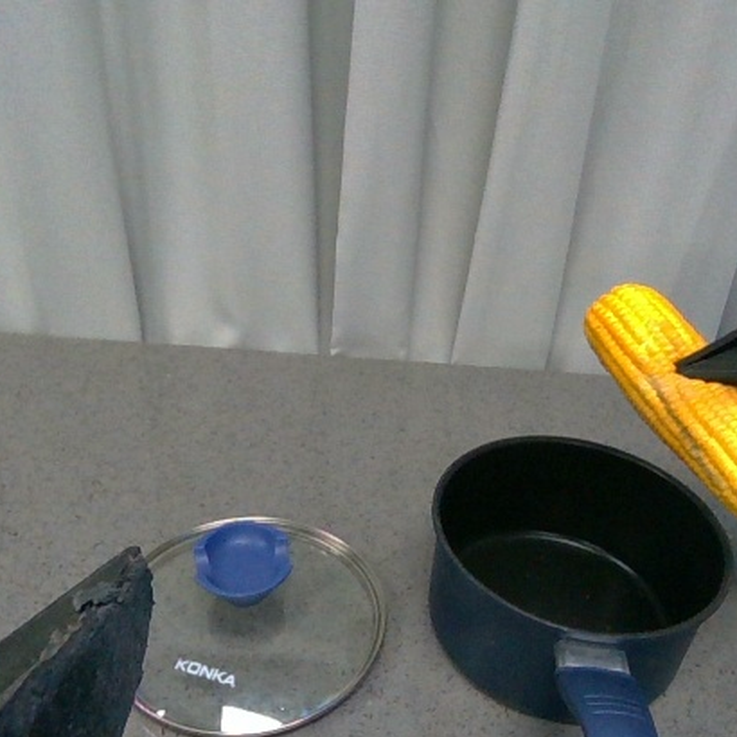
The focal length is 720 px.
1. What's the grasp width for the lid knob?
Approximately 0.053 m.
